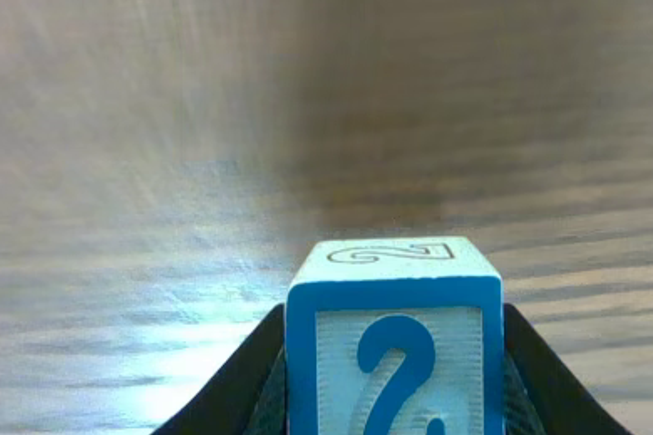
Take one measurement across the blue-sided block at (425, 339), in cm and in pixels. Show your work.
True size ≈ 3.1 cm
Opposite edges: (285, 339), (503, 339)
Apparent size = 503 - 285 = 218 px
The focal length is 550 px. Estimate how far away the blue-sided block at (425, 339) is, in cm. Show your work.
Distance from the camera = focal length × true size / apparent size = 550 × 3.1 / 218 = 7.8 cm
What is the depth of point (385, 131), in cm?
13.1
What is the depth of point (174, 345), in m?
0.130
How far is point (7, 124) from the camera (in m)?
0.127
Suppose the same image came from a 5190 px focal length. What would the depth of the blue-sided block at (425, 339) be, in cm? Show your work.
Distance from the camera = focal length × true size / apparent size = 5190 × 3.1 / 218 = 73.8 cm
